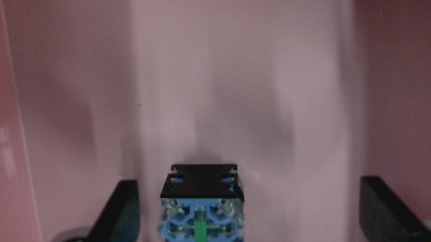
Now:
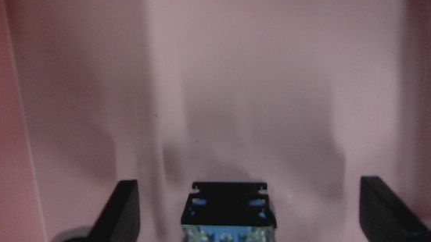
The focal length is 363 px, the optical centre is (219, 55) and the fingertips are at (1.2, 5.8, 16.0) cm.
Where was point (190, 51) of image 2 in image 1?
[168, 48]
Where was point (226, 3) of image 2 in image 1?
[197, 5]
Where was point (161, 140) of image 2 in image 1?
[143, 127]
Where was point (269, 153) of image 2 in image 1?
[238, 138]
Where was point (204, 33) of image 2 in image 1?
[179, 32]
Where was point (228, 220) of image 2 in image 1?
[202, 194]
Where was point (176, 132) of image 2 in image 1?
[157, 120]
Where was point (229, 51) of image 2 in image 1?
[201, 47]
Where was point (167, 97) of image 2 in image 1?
[148, 89]
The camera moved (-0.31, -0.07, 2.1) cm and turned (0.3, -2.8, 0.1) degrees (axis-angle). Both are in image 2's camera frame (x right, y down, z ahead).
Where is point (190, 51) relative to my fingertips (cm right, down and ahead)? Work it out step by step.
Match in image 1: (168, 48)
Lens distortion: small
Without the rotation = (168, 48) rotated by (-0.3, 2.8, -0.1) degrees = (186, 50)
Disparity in x = 186 - 190 = -4 px, too small to triangulate
Estimated depth: about 14.6 cm
Right of the camera = (x - centre x) * depth / focal length = (190 - 219) * 14.6 / 363 = -1.2 cm
Down from the camera = (y - centre y) * depth / focal length = (51 - 55) * 14.6 / 363 = -0.2 cm
Offset = (right, down, depth) - fingertips = (-1.2, -0.2, 14.6) - (1.2, 5.8, 16.0) = (-2.4, -6.0, -1.4) cm
Is that point where the fingertips would close? no
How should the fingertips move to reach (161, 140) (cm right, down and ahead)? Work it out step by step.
Match in image 1: (143, 127)
Lens distortion: small
Without the rotation = (143, 127) rotated by (-0.3, 2.8, -0.1) degrees = (161, 128)
Disparity in y = 128 - 140 = -12 px
Pixels from centre = 128 - 55 = 73 px
Depth = (focal length * move down - pixels from centre * move ahead) / disparity = (363 * (-0.07) - 73 * 2.1) / (-12) = (-25.41 - 153.3) / (-12) = -178.71 / (-12) = 14.9 cm
Right of the camera = (x - centre x) * depth / focal length = (161 - 219) * 14.9 / 363 = -2.4 cm
Down from the camera = (y - centre y) * depth / focal length = (140 - 55) * 14.9 / 363 = 3.5 cm
Offset = (right, down, depth) - fingertips = (-2.4, 3.5, 14.9) - (1.2, 5.8, 16.0) = (-3.6, -2.3, -1.1) cm
Is that point where the fingertips would close? no
